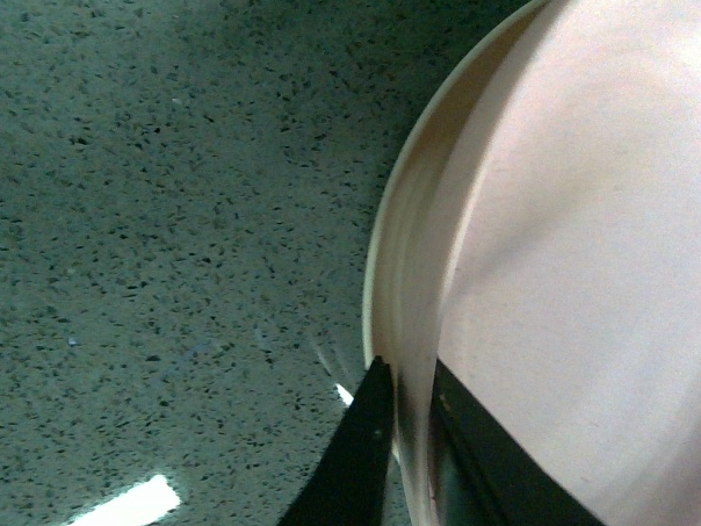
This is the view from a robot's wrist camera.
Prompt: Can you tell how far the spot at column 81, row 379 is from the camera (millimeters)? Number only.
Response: 145

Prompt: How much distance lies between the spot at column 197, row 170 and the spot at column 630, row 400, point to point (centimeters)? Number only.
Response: 17.6

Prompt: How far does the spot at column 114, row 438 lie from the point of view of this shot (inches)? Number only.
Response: 5.9

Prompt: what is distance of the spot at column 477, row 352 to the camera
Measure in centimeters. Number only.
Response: 13.7

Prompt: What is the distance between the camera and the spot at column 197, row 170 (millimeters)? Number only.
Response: 146

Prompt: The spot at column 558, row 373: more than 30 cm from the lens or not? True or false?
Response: False

